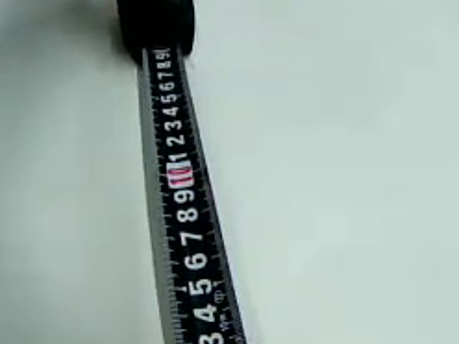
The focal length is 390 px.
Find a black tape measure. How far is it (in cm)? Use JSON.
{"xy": [197, 300], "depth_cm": 13.5}
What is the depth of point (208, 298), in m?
0.136
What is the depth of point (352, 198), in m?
0.168
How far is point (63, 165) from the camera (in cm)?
18.3
